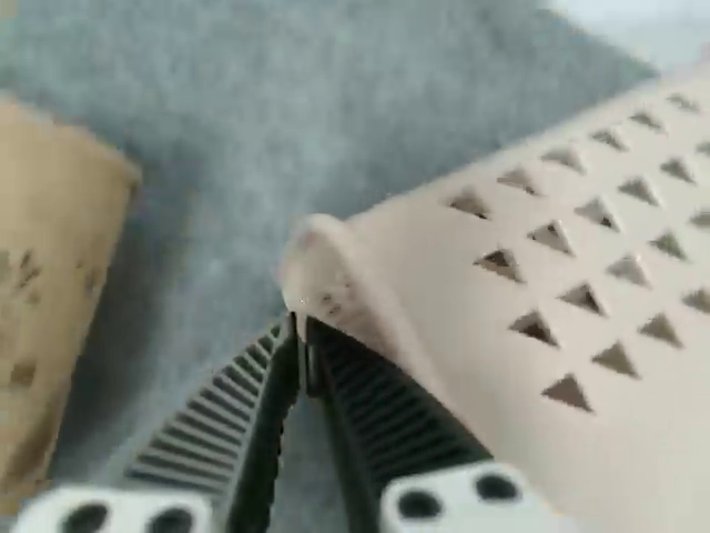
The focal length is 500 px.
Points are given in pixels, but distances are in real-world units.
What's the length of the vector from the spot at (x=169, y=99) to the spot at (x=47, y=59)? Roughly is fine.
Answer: ~0.04 meters
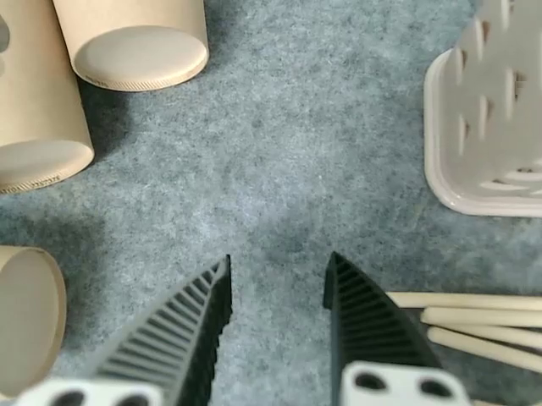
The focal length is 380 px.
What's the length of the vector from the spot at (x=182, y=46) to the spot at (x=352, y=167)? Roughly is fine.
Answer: ~0.08 meters
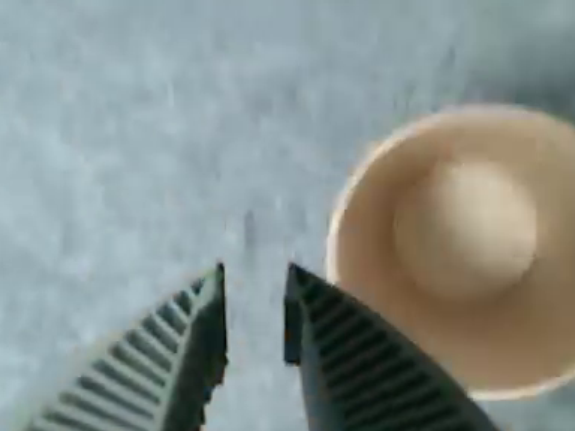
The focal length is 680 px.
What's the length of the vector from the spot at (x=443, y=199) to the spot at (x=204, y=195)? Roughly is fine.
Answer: ~0.09 meters
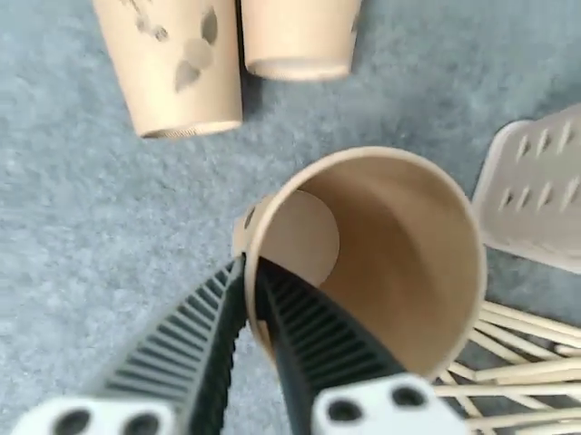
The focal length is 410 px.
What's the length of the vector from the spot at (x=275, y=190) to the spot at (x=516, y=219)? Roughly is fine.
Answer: ~0.12 meters
